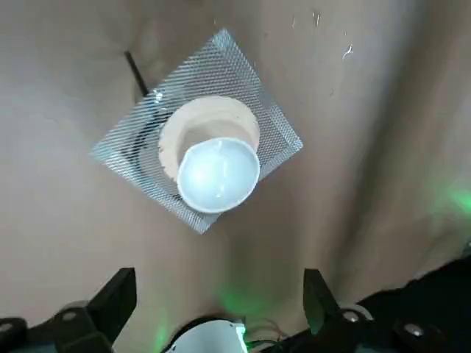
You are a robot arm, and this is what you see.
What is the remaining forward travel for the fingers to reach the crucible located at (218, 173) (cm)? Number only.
6.3
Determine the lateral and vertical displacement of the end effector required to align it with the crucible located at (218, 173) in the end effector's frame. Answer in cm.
left: 0.6 and up: 4.8
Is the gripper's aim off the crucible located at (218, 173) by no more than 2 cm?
no
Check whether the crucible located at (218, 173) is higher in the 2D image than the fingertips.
yes
